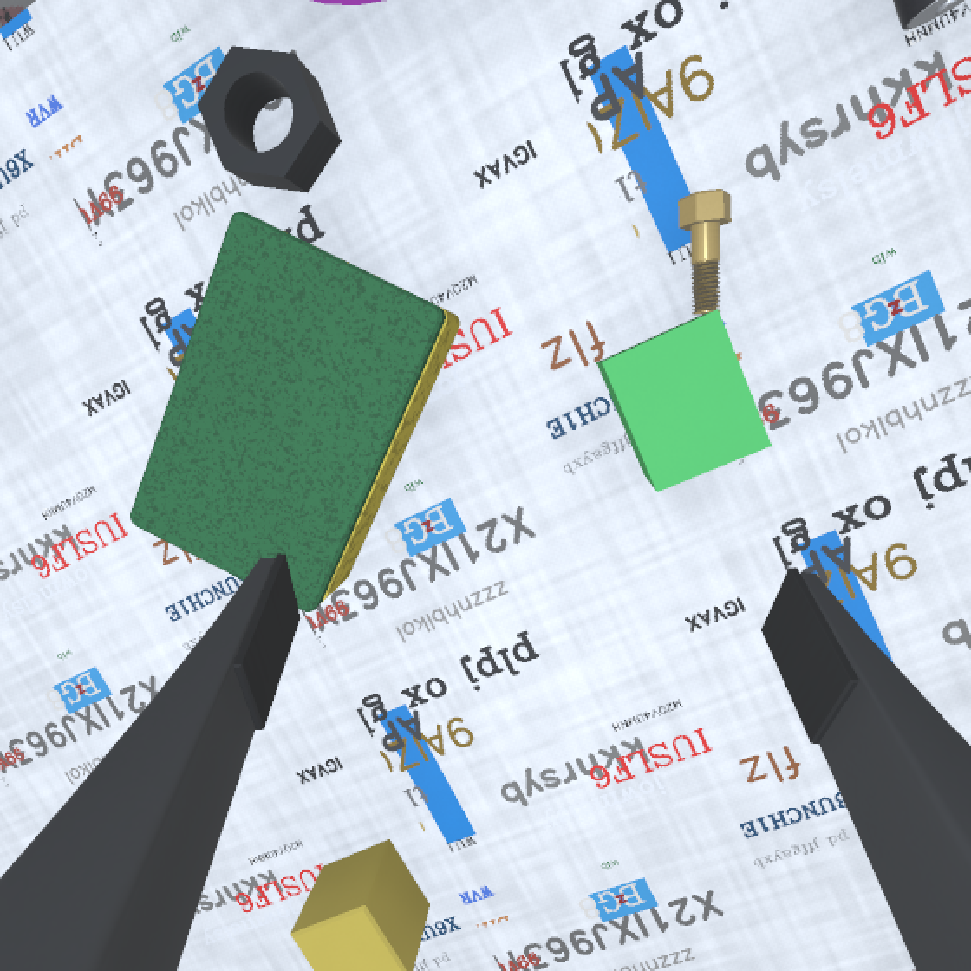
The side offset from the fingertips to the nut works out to 3 inches to the left.
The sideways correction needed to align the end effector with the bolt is 2 inches to the right.
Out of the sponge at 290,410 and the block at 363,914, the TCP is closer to the sponge.
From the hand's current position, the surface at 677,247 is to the right.
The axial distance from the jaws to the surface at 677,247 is 4 inches.
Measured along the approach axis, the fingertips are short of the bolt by 4 inches.
